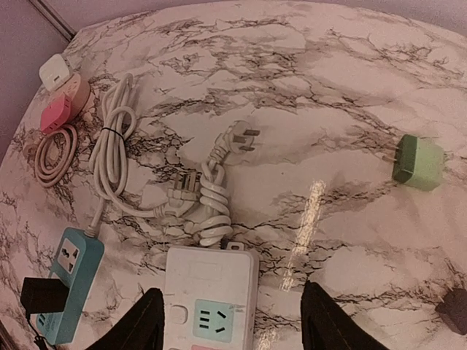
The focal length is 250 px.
(1) Should a gripper that must stay clear of the teal power strip avoid moving right from the green USB charger, as seen by the camera?
(A) no (B) yes
Solution: A
(2) If someone said the camera shows the green USB charger on the gripper's right, would you disagree or agree?
(A) disagree (B) agree
Solution: B
(3) To tow the teal power strip toward the nearer side edge of the picture, do you pull it right?
(A) yes (B) no
Solution: B
(4) With y growing downward, would a filter keeping objects whose y is greater than the y of the green USB charger keep the teal power strip?
(A) no (B) yes
Solution: B
